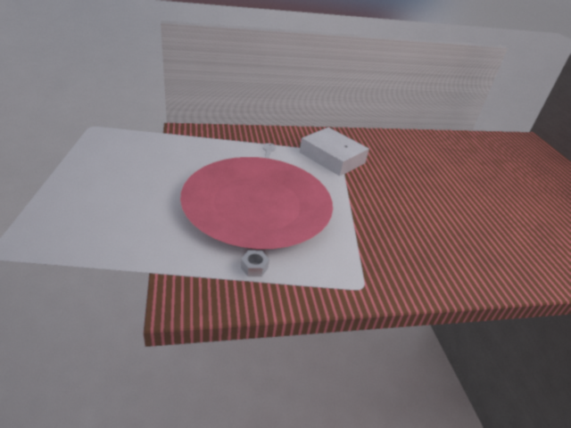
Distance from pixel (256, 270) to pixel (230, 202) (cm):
16 cm
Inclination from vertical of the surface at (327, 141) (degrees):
90°
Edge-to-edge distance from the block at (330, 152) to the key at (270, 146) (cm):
5 cm
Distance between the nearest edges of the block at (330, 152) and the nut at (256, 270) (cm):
27 cm
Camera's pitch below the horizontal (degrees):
38°
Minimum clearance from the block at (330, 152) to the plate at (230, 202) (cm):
6 cm
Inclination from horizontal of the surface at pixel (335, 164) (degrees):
90°
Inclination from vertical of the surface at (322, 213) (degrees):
80°
